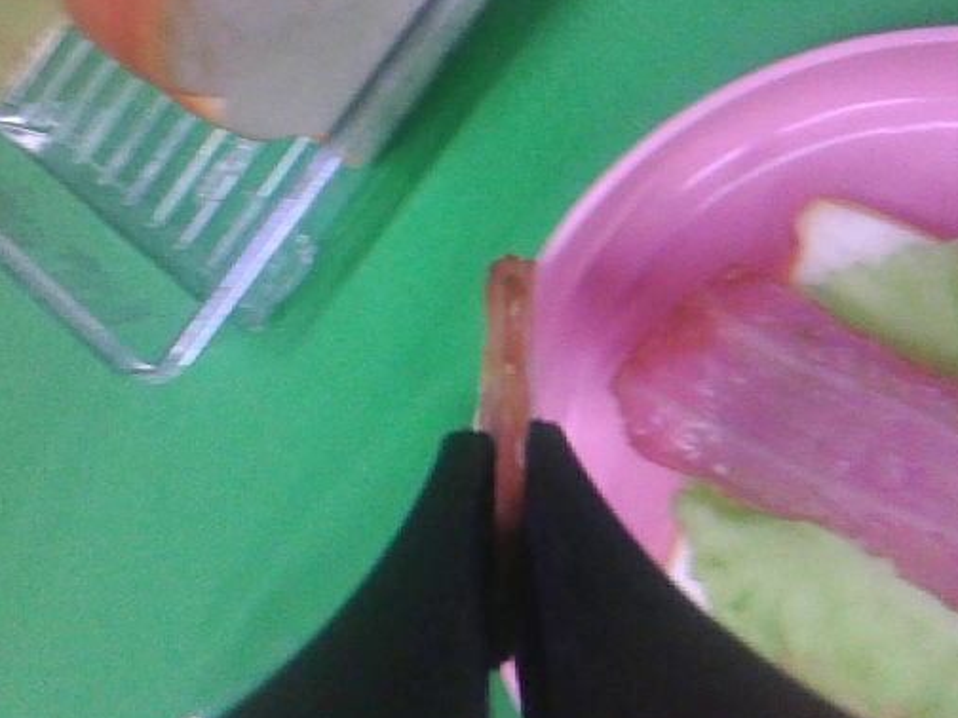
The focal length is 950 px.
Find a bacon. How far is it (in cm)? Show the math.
Location: (753, 394)
Edge pixels: (845, 535), (927, 370)
Span in the image = sqrt((927 - 845)^2 + (535 - 370)^2) = 184 px
Actual span ≈ 4.1 cm
Depth = focal length * actual span / span in the image = 950 * 4.1 / 184 = 21.2 cm
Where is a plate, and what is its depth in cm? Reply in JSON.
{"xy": [955, 128], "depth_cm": 22.7}
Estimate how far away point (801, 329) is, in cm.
21.2
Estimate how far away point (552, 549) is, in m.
0.088
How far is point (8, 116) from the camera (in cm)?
29.5
